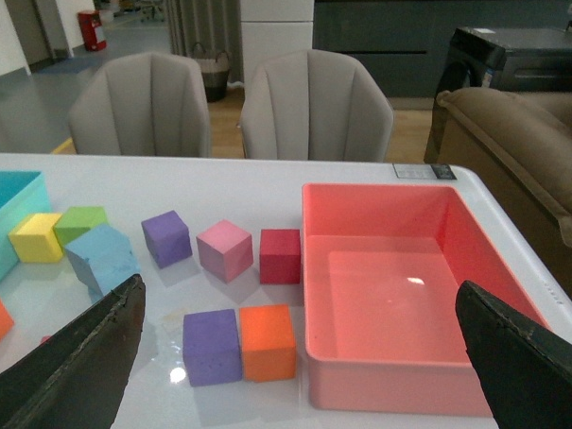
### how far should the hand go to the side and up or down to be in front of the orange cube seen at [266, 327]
13 millimetres left, 265 millimetres down

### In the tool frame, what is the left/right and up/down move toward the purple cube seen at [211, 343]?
73 millimetres left, 266 millimetres down

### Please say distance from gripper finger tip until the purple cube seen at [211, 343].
344 millimetres

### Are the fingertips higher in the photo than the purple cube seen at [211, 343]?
yes

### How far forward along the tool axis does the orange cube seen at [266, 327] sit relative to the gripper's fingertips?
228 millimetres

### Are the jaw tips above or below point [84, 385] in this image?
above

